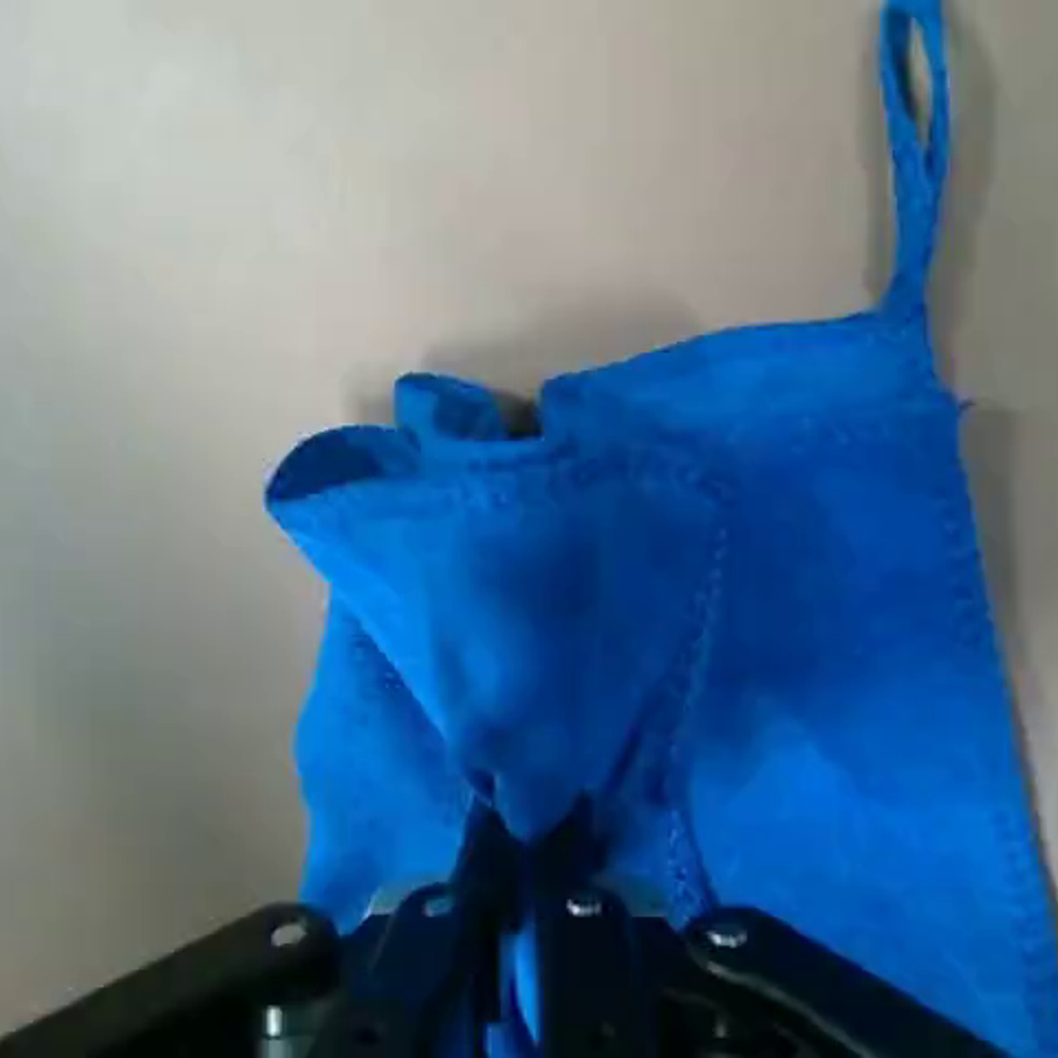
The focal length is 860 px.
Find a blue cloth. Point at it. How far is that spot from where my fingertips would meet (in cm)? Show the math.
Where the fingertips would meet: pixel (535, 831), depth ≈ 15.6 cm
Blue cloth: pixel (691, 607), depth ≈ 14.0 cm
Forward = object depth − fingertip depth = 14.0 − 15.6 = -1.6 cm
Right of the fingertips ≈ 2.6 cm
Down from the fingertips ≈ -4.2 cm
Straight-line distance = √(forward² + right² + down²) = √((-1.6)² + 2.6² + (-4.2)²) = 5.2 cm
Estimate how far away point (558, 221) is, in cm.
15.2
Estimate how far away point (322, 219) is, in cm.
16.8
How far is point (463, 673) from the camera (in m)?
0.13
